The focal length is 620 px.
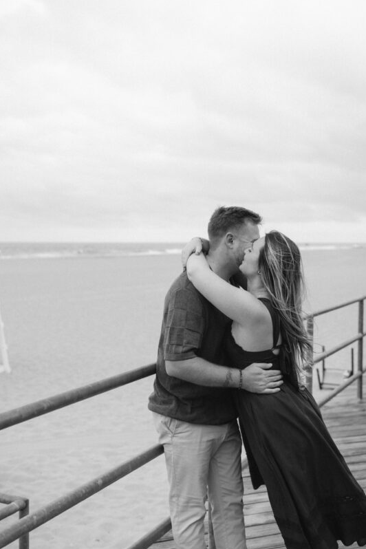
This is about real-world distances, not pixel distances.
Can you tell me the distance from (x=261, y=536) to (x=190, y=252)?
1.57 m

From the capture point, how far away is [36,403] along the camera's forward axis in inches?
71.5

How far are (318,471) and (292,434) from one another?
164 millimetres

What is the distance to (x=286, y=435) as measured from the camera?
6.87ft

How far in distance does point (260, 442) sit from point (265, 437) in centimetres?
3

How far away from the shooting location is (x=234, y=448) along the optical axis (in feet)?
7.78

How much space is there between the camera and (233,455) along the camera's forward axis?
2371 millimetres

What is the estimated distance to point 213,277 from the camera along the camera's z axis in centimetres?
208

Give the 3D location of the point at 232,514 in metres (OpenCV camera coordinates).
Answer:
(0.19, 0.94, 2.38)

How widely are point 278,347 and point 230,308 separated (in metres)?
0.27

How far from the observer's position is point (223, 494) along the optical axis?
93.5 inches

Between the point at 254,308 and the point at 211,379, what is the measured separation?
0.94ft

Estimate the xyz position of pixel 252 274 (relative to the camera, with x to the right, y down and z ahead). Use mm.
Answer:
(245, 2, 2182)

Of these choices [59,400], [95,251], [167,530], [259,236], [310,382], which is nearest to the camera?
[59,400]

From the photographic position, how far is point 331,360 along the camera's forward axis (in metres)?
11.0

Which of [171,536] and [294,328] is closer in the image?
[294,328]

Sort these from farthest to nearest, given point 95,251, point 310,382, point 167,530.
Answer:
point 95,251, point 310,382, point 167,530

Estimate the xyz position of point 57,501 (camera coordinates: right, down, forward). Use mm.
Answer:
(-389, 705, 1885)

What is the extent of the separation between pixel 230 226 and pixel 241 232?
4cm

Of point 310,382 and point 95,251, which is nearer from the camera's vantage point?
point 310,382

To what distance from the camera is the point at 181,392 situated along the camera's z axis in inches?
87.3

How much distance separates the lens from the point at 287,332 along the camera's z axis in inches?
85.2

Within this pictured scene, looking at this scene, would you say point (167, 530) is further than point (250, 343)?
Yes
